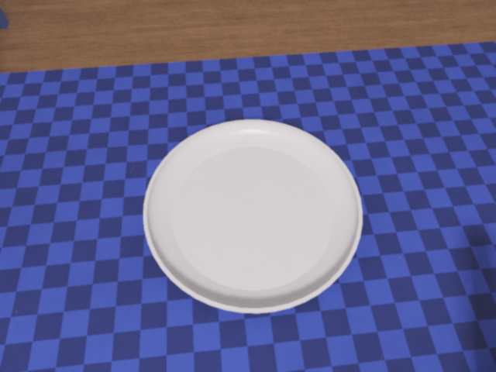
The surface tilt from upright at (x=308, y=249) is 90 deg.
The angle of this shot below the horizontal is 58 deg.
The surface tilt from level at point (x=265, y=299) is 26 deg.
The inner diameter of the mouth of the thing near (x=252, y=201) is 6 inches.
